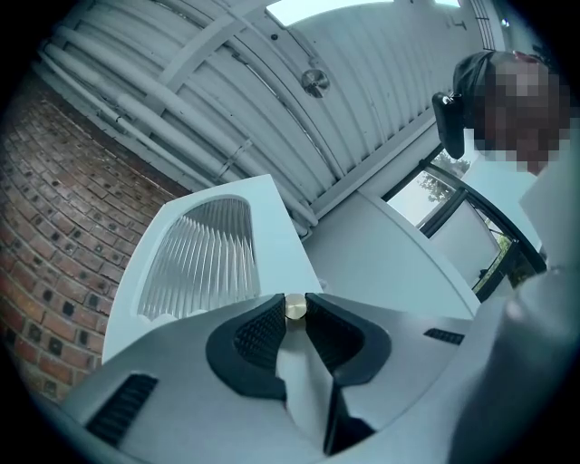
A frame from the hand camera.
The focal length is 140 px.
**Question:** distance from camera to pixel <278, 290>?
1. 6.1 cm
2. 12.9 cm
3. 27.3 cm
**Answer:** 2

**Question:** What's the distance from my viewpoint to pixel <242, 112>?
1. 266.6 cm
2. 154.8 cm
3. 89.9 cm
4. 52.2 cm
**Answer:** 3

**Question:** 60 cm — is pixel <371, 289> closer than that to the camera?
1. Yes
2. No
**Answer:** 2

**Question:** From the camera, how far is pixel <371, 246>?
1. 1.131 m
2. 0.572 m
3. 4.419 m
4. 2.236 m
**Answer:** 1

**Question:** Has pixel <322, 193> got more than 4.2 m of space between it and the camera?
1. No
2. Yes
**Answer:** 1

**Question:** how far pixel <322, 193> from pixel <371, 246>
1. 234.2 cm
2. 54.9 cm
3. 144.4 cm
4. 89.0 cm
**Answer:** 4

